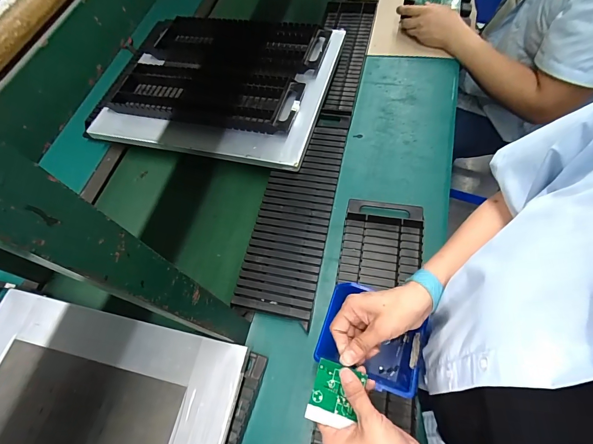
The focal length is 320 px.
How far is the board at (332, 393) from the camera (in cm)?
32.1
